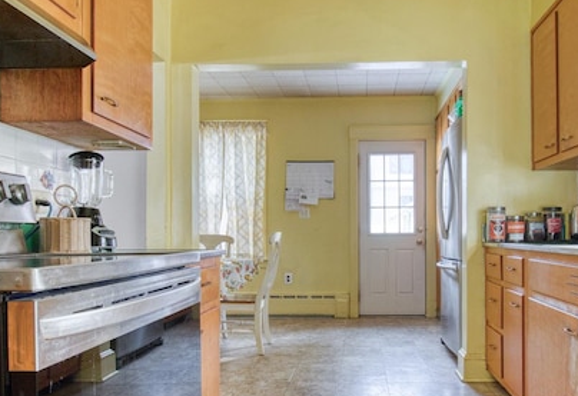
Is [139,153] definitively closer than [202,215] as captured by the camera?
Yes

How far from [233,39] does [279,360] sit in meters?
2.25

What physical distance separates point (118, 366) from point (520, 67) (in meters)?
2.73

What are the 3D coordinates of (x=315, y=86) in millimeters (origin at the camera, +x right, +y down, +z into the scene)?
(300, -1149, 4373)

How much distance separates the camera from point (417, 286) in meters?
4.41

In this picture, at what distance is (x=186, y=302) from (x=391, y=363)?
2.03m

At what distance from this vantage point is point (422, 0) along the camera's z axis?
104 inches

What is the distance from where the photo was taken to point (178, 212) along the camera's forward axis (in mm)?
2754

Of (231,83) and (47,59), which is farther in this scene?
(231,83)

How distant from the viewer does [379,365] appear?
2.78m

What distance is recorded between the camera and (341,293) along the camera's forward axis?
4.49m

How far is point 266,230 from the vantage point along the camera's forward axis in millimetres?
4676

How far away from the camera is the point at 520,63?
2545 millimetres

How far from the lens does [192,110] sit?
2.82 meters

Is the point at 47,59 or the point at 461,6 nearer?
the point at 47,59

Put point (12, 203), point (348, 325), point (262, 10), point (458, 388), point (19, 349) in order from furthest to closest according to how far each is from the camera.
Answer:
point (348, 325)
point (262, 10)
point (458, 388)
point (12, 203)
point (19, 349)

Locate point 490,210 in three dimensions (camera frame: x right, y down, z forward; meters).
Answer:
(1.25, 0.08, 2.42)

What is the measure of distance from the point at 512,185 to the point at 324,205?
239cm

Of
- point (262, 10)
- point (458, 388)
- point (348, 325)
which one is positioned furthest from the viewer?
point (348, 325)

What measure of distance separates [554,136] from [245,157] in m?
3.22

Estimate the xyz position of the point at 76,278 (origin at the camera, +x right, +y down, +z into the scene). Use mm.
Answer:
(-404, 158, 834)

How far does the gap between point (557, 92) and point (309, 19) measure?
5.08 ft

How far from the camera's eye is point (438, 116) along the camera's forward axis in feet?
14.3
